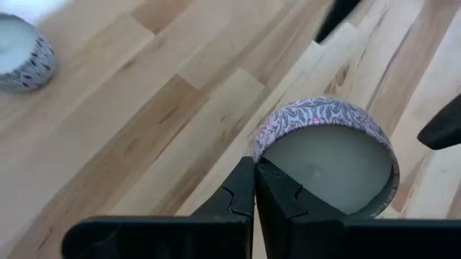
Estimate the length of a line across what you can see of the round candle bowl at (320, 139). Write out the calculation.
Physical size ≈ 6.3 cm
Edge pixels: (272, 113), (396, 187)
Apparent size = √((396 − 272)² + (187 − 113)²) = 144 px
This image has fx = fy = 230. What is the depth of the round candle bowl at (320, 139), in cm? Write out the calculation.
Distance = focal length × physical size ÷ apparent size = 230 × 6.3 ÷ 144 = 10.1 cm
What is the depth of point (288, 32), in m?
0.270
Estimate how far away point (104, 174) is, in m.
0.202
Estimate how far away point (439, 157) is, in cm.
25.7
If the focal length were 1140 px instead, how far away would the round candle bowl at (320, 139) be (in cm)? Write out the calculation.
Distance = focal length × physical size ÷ apparent size = 1140 × 6.3 ÷ 144 = 49.9 cm
